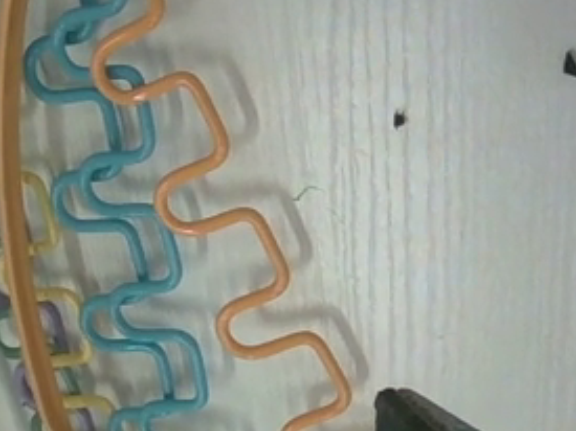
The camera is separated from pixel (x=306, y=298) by 30.9 centimeters.
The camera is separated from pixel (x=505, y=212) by 27.5 centimeters.
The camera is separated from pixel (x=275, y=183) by 29.9 centimeters.
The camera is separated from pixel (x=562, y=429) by 29.2 centimeters.
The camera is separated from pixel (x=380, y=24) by 27.0 centimeters.
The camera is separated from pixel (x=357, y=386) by 31.3 centimeters.
